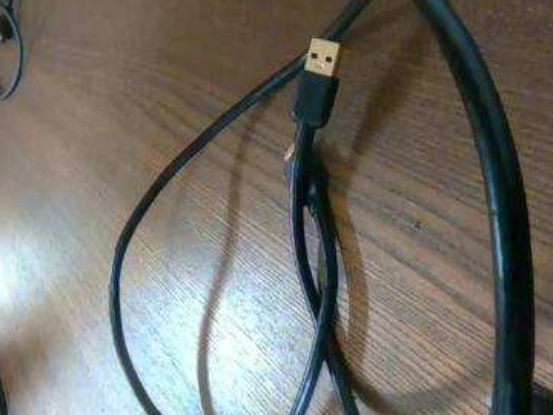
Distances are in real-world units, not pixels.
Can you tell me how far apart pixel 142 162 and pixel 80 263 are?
0.355 feet

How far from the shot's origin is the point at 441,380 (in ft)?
0.536

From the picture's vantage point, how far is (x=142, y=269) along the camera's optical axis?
0.310m

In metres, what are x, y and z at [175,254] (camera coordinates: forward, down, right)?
(0.284, 0.027, -0.058)

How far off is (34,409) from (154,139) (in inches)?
10.24

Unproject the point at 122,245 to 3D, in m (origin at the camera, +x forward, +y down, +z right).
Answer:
(0.317, 0.024, -0.100)

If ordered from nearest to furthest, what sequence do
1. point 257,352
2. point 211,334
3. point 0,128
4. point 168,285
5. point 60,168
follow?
point 257,352 → point 211,334 → point 168,285 → point 60,168 → point 0,128

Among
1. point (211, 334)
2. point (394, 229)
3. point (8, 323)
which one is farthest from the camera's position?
point (8, 323)

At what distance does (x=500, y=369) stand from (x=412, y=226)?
94 mm

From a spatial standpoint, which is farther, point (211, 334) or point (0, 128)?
point (0, 128)

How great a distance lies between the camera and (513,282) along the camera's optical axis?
0.287ft

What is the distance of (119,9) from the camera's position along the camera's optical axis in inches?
15.54

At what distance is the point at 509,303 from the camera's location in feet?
0.287

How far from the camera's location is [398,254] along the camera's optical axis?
0.597ft

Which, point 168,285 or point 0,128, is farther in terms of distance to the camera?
point 0,128

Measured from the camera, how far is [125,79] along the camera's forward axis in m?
0.369

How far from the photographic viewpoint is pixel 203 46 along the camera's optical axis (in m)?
0.297

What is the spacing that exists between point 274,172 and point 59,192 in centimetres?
27.6

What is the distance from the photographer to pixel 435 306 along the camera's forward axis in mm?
169

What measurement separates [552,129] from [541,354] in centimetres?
6.5

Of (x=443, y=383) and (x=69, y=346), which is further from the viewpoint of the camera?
(x=69, y=346)

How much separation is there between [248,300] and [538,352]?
0.415 ft

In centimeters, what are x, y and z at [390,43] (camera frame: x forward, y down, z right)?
(19.8, -6.4, 4.5)
